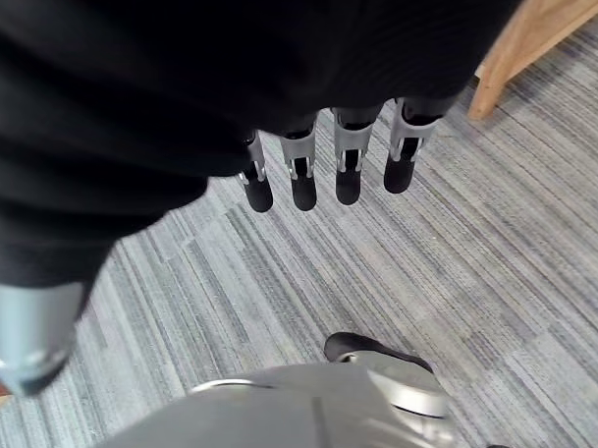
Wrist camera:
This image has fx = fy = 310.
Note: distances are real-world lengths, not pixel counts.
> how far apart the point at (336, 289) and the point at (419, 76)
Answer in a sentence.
The 3D distance between the point at (336, 289) and the point at (419, 76) comes to 20.2 inches.
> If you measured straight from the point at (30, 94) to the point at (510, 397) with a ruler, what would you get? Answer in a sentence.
Measured point to point, the point at (30, 94) and the point at (510, 397) are 23.6 inches apart.
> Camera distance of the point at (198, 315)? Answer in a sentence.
The point at (198, 315) lies at roughly 24.7 inches from the camera.
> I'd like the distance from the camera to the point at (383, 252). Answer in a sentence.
From where the picture was taken, the point at (383, 252) is about 21.8 inches away.
